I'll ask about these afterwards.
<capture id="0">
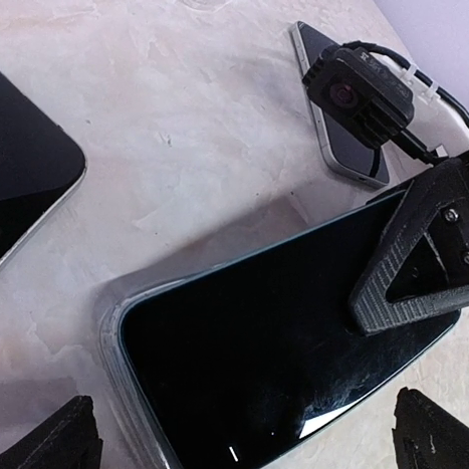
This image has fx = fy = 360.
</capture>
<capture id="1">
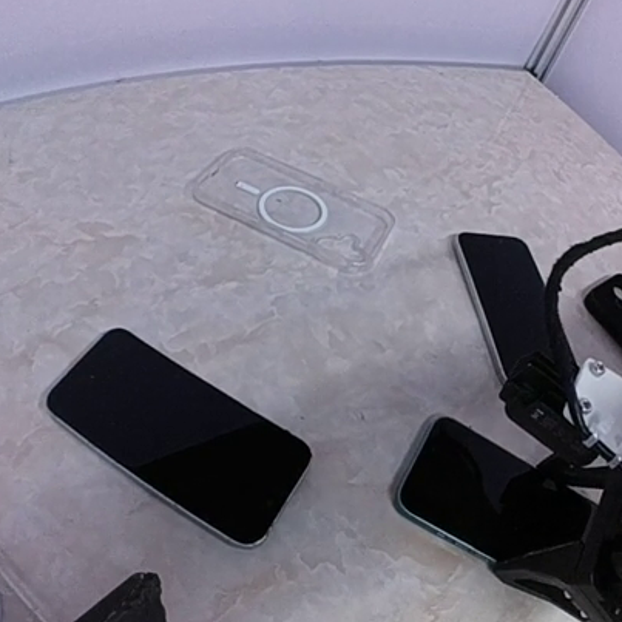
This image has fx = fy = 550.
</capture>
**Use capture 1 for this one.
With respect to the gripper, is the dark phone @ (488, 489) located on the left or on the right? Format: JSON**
{"answer": "right"}

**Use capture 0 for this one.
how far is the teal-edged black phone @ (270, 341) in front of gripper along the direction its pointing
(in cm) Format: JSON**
{"answer_cm": 2.6}

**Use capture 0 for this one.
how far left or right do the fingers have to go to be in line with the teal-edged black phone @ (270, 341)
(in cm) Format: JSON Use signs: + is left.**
{"left_cm": -0.9}

